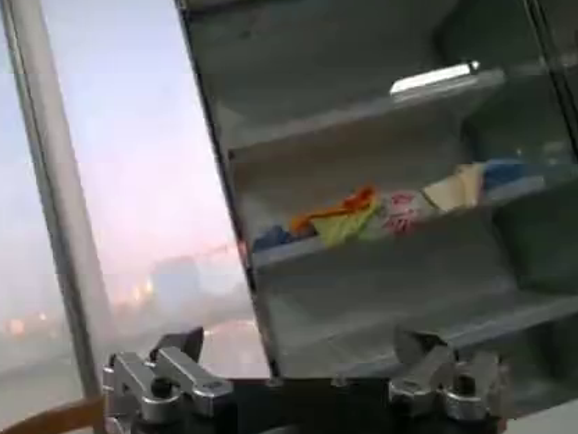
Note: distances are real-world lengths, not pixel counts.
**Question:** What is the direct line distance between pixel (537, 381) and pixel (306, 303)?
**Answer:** 0.85 m

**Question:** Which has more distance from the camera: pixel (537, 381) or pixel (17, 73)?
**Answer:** Pixel (17, 73)

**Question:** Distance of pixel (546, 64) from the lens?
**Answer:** 1.29 m

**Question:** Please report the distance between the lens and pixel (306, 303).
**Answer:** 1.61 m

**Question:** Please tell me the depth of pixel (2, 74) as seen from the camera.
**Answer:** 1.87 m

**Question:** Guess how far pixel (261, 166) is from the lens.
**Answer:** 1.60 m

